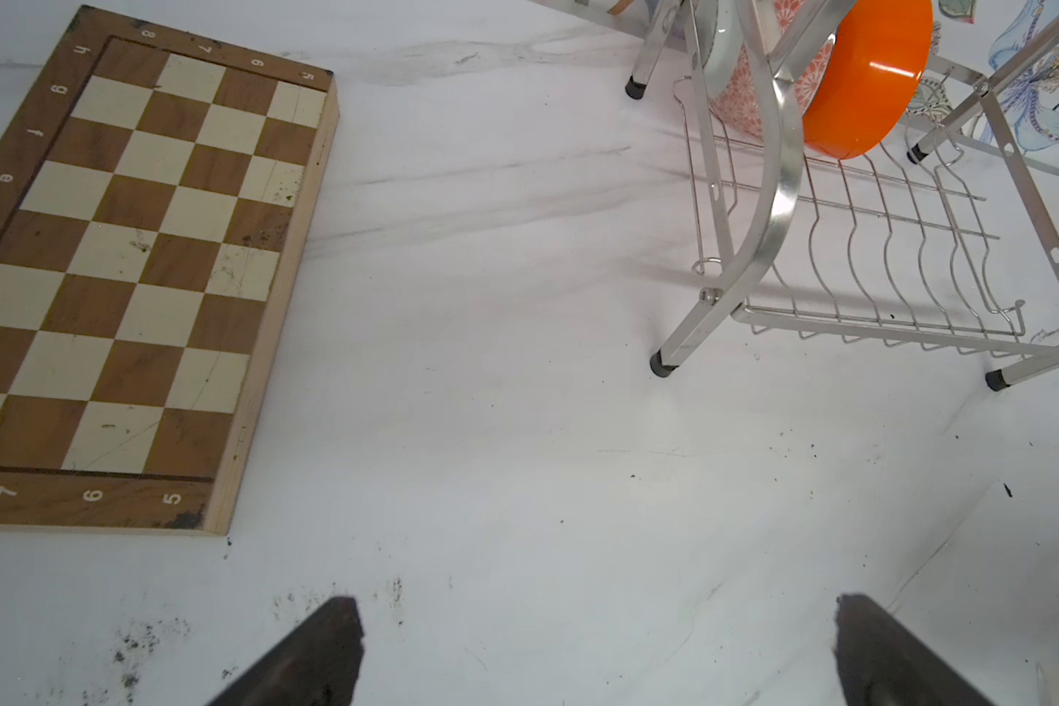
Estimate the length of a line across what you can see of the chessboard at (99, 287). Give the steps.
Physical span: about 23.9 cm
Endpoints: (37, 526), (168, 29)
Apparent span = sqrt((168 - 37)^2 + (526 - 29)^2) = 514 px
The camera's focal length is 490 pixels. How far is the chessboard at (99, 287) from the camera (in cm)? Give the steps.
Distance = focal length * physical span / apparent span = 490 * 23.9 / 514 = 22.8 cm
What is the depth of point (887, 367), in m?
0.38
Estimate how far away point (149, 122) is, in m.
0.24
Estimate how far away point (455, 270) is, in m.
0.30
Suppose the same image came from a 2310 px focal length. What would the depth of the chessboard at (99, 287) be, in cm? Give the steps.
Distance = focal length * physical span / apparent span = 2310 * 23.9 / 514 = 107.4 cm
